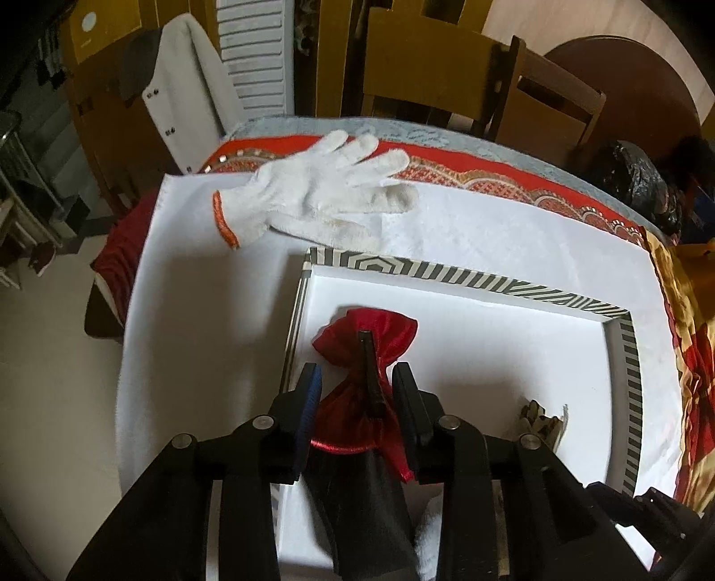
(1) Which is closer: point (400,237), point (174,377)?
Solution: point (174,377)
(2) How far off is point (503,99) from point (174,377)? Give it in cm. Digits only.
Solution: 82.2
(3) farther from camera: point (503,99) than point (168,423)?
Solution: yes
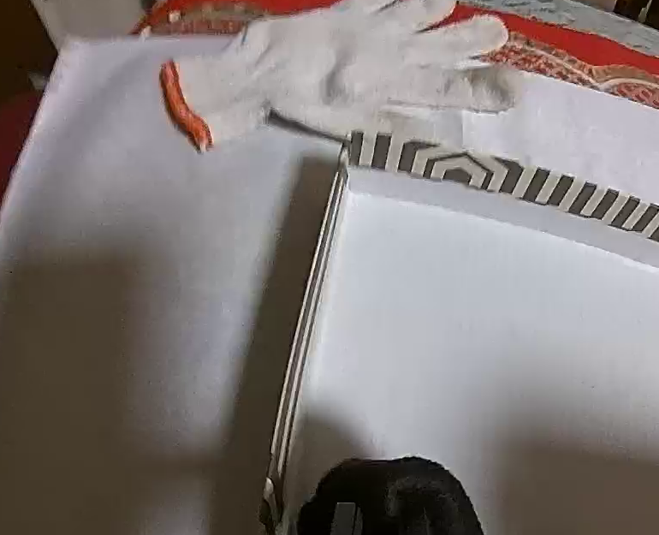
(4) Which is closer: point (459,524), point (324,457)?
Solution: point (459,524)
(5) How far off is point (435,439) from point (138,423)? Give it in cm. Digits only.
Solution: 10.4
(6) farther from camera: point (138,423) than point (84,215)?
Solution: no
